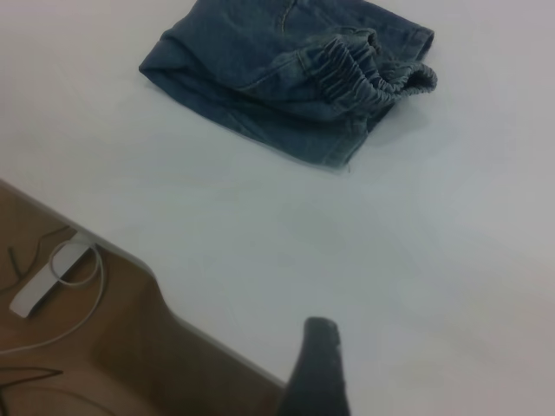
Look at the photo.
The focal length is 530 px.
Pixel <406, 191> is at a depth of 481 mm.
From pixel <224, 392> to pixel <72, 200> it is 826 mm.
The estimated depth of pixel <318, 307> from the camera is 425 mm.
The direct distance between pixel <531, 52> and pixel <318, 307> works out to 384 mm.
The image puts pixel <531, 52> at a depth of 580 mm.
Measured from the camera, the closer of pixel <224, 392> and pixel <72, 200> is pixel <72, 200>.
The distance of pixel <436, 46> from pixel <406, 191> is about 207 mm.
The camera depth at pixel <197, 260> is 452 mm.
